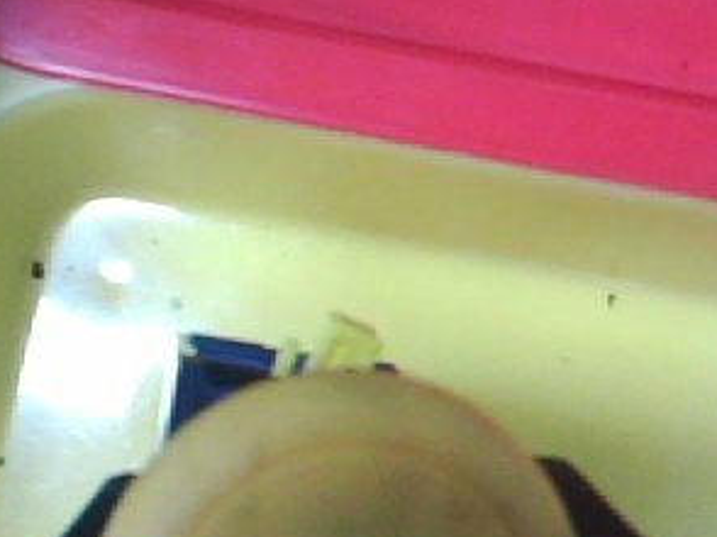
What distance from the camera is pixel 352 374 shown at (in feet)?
0.315

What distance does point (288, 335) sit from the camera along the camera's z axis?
0.203m

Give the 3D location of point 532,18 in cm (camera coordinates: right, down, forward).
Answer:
(3.1, -4.4, 21.2)

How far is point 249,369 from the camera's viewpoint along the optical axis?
0.643 feet

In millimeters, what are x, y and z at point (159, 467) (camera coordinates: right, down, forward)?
(-15, 15, 92)

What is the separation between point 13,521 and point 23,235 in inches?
1.83

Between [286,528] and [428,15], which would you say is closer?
[286,528]

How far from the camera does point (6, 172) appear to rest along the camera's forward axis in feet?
0.598

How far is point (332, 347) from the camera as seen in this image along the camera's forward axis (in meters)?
0.202

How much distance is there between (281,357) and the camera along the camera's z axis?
0.202 m

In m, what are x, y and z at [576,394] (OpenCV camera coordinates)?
(0.037, 0.021, 0.207)

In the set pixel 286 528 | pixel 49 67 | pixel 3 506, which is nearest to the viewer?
pixel 286 528

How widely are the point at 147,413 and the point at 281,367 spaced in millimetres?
24

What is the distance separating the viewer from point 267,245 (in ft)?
0.668

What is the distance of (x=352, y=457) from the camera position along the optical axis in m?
0.090

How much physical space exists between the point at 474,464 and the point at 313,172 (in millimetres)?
102

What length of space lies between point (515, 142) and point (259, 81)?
39 millimetres

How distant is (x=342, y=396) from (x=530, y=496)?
16 mm

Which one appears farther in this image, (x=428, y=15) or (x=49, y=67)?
(x=428, y=15)

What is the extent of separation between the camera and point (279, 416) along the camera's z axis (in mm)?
92

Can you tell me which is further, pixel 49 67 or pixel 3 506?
pixel 3 506

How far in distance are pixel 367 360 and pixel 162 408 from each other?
3.5 centimetres

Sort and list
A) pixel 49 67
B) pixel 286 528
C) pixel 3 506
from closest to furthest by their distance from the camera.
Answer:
pixel 286 528, pixel 49 67, pixel 3 506
